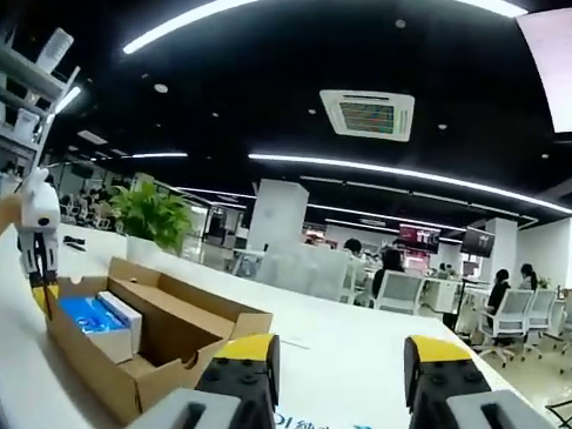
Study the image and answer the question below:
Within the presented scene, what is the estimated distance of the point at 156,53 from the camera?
7.219 feet

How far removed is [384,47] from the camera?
5.350ft

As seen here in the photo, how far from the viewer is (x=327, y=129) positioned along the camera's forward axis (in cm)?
315.1

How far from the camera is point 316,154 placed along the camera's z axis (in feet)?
12.842

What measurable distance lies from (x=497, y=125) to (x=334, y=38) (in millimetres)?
1968

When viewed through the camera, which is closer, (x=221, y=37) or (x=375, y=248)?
(x=221, y=37)

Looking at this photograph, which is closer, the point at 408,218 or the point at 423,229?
the point at 423,229

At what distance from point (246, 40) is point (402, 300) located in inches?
117.74

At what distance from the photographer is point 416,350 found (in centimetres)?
7.5

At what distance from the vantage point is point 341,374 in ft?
1.251

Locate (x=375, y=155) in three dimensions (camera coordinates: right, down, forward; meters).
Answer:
(1.291, -0.885, 3.421)

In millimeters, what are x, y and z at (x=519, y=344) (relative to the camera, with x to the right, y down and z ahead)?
(3030, 1767, 1826)

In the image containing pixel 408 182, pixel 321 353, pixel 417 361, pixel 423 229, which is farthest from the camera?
pixel 408 182

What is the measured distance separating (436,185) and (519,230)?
9.894 ft

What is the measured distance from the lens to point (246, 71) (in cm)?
239.0

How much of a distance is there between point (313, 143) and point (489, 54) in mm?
2710

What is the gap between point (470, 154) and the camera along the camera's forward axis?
99.64 inches

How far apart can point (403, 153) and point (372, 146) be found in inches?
17.66

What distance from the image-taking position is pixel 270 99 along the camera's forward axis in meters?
2.815

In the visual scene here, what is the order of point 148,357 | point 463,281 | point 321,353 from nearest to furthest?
point 148,357
point 321,353
point 463,281

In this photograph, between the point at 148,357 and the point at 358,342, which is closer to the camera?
the point at 148,357

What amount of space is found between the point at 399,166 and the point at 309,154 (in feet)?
4.809

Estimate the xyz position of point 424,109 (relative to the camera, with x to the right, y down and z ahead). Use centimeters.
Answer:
(141.8, -115.4, 217.4)
